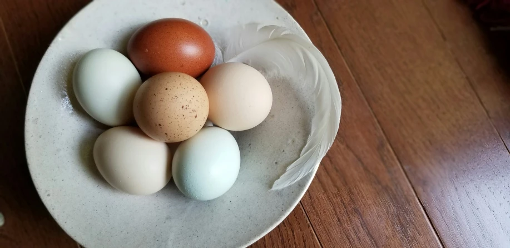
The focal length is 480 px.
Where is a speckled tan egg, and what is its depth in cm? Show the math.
Position in the image: (171, 107)
Edges: (133, 110), (208, 103)
Span in the image = √((208 - 133)² + (110 - 103)²) = 75 px
True span ≈ 4.7 cm
Depth = focal length × true span / span in the image = 480 × 4.7 / 75 = 30.1 cm
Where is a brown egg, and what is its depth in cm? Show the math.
Position in the image: (172, 47)
Edges: (127, 46), (214, 49)
Span in the image = √((214 - 127)² + (49 - 46)²) = 87 px
True span ≈ 5.8 cm
Depth = focal length × true span / span in the image = 480 × 5.8 / 87 = 32.0 cm
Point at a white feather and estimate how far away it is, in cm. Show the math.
Position in the image: (293, 63)
Edges: (264, 26), (325, 154)
Span in the image = √((325 - 264)² + (154 - 26)²) = 142 px
True span ≈ 9.9 cm
Depth = focal length × true span / span in the image = 480 × 9.9 / 142 = 33.5 cm
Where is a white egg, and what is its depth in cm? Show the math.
Position in the image: (133, 160)
Edges: (95, 141), (169, 179)
Span in the image = √((169 - 95)² + (179 - 141)²) = 83 px
True span ≈ 5.3 cm
Depth = focal length × true span / span in the image = 480 × 5.3 / 83 = 30.7 cm
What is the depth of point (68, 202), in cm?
31.0
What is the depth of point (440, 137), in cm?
40.8
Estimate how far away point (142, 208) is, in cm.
32.2
